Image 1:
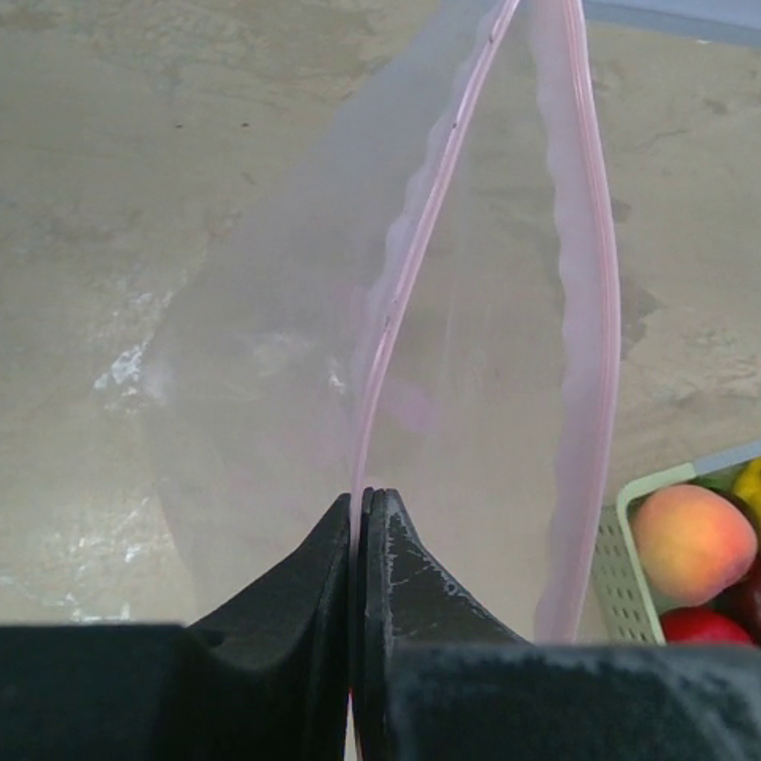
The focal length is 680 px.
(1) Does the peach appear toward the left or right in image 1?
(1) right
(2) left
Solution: (1) right
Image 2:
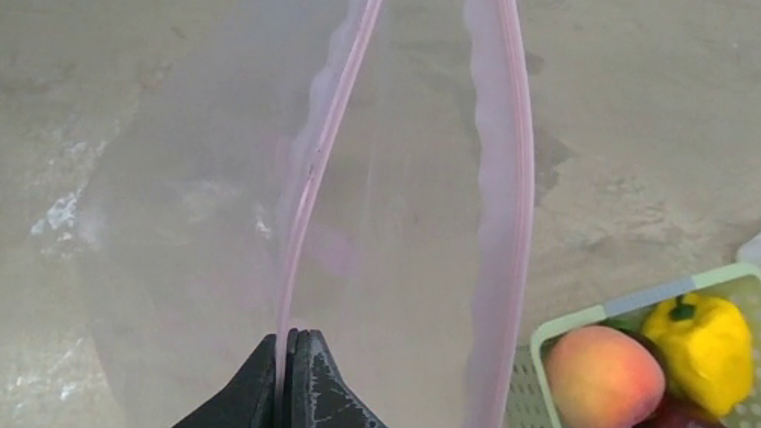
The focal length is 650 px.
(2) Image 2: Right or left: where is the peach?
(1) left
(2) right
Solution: (2) right
